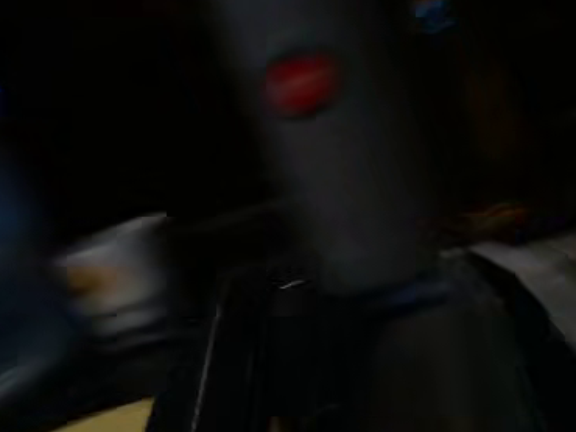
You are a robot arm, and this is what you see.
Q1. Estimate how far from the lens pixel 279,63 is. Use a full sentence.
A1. Relative to the camera, pixel 279,63 sits at a depth of 412 millimeters.

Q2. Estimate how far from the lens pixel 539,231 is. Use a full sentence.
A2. Relative to the camera, pixel 539,231 sits at a depth of 466 millimeters.

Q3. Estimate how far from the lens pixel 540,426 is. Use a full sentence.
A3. Relative to the camera, pixel 540,426 sits at a depth of 67 millimeters.

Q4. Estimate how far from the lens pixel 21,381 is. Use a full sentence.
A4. Relative to the camera, pixel 21,381 sits at a depth of 516 millimeters.

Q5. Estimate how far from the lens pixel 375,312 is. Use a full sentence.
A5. Relative to the camera, pixel 375,312 sits at a depth of 458 millimeters.

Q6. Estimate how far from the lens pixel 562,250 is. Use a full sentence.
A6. Relative to the camera, pixel 562,250 sits at a depth of 445 millimeters.

